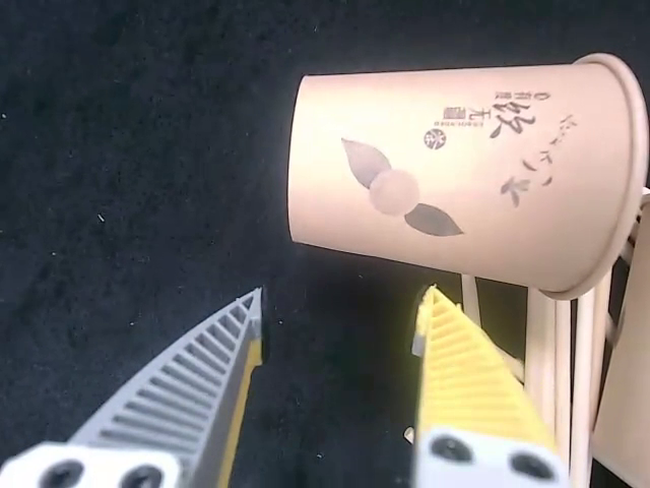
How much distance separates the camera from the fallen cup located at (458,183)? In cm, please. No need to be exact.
12 centimeters.
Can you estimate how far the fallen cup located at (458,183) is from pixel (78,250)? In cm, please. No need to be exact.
14 centimeters.
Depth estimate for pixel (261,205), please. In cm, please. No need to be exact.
18 centimeters.
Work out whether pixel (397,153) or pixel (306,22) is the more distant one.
Pixel (306,22).
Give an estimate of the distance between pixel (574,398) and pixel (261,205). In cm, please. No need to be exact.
14 centimeters.
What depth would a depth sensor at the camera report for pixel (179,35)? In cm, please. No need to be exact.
18 centimeters.
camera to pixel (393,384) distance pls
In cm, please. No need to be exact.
18 centimeters.
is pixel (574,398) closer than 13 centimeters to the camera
No.
